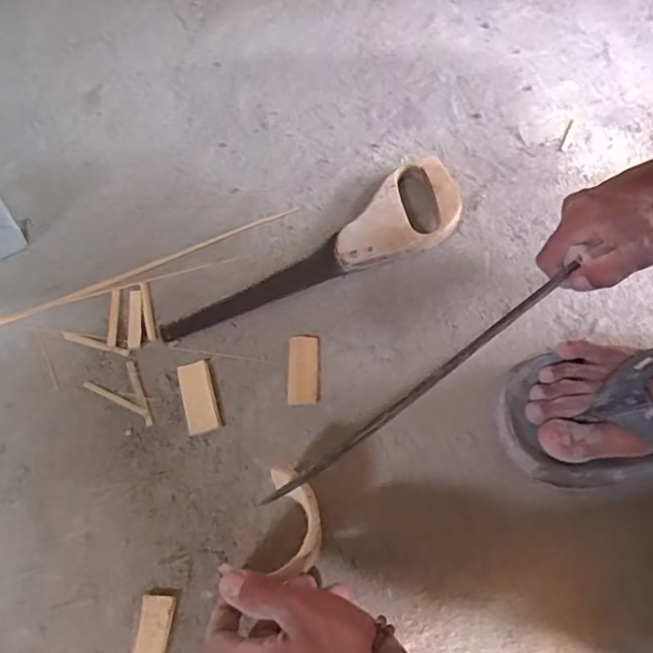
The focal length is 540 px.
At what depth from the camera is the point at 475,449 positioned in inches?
17.32

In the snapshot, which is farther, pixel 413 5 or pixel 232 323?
pixel 413 5

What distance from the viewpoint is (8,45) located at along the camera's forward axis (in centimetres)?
68.1

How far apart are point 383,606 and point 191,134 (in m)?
0.516

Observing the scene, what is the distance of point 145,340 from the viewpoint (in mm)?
486

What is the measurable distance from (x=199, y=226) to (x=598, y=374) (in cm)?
39.3

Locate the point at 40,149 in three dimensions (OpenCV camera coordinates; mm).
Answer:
(-314, -195, 591)

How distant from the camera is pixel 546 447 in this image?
41.2 centimetres

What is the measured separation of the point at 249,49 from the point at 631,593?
2.321ft

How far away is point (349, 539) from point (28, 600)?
0.767 ft

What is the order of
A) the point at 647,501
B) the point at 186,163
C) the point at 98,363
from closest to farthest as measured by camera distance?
1. the point at 647,501
2. the point at 98,363
3. the point at 186,163

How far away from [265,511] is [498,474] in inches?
7.37

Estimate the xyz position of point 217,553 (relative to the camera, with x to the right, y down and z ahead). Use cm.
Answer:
(-8.2, 16.9, 40.2)

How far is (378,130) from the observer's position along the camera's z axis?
621 millimetres

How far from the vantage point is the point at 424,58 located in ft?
2.258

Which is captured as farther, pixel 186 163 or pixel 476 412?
pixel 186 163

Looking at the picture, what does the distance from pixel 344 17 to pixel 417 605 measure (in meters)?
0.716

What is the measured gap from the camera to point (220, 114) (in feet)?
2.067

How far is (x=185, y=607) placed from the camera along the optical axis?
0.382 metres

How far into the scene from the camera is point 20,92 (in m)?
0.636

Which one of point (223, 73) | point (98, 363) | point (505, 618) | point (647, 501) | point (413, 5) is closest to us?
point (505, 618)

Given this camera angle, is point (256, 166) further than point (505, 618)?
Yes

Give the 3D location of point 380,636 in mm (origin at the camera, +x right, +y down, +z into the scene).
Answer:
(28, 162, 281)
